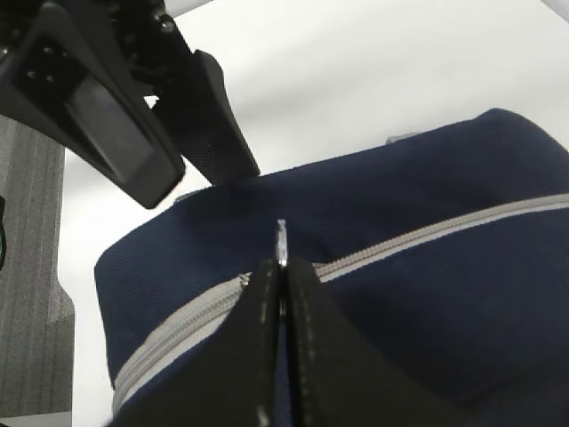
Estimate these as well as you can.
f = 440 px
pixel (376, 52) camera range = 54.9 centimeters
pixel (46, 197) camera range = 181.1 centimeters
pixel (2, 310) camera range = 153.4 centimeters
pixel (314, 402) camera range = 6.0 centimeters
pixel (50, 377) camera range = 134.0 centimeters
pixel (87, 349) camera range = 42.6 centimeters
